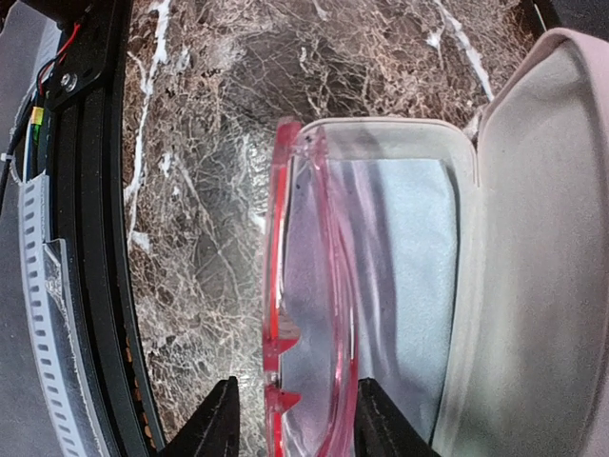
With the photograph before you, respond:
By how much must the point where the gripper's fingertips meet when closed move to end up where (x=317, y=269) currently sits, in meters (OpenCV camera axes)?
(0.008, -0.037, 0.027)

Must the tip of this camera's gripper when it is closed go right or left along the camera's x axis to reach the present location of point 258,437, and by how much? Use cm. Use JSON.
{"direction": "left", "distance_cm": 1.8}

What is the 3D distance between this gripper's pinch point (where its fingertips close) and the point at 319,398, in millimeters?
31

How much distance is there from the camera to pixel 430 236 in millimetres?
112

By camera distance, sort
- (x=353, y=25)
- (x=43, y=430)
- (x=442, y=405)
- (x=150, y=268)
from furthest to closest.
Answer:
(x=43, y=430) → (x=150, y=268) → (x=353, y=25) → (x=442, y=405)

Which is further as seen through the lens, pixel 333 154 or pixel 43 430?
pixel 43 430

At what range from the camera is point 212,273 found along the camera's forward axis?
0.471 feet

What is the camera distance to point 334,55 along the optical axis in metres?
0.13

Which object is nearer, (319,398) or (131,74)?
(319,398)

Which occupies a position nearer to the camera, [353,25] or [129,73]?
[353,25]

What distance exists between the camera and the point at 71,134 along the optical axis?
18.2 centimetres

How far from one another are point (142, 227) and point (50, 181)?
0.344 ft

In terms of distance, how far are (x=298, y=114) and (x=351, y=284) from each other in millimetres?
75

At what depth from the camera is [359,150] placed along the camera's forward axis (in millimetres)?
121

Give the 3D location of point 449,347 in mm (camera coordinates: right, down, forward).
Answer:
(59, 45, 110)

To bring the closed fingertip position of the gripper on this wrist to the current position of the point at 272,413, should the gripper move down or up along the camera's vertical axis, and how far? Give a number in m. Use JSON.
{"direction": "down", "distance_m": 0.028}

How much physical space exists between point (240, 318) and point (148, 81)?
0.14 metres

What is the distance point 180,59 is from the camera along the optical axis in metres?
0.16

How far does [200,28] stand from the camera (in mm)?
157

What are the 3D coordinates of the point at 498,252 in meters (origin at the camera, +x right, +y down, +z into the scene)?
(0.073, 0.009, 0.102)

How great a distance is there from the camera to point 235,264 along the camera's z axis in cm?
14.0

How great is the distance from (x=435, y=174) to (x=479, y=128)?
0.03 meters

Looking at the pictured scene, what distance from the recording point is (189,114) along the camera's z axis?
0.503 feet

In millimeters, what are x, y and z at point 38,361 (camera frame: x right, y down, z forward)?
(-197, 101, 182)

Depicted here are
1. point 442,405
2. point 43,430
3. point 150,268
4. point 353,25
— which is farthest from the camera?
point 43,430

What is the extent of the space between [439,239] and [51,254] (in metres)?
0.22

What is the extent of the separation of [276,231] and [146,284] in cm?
8.0
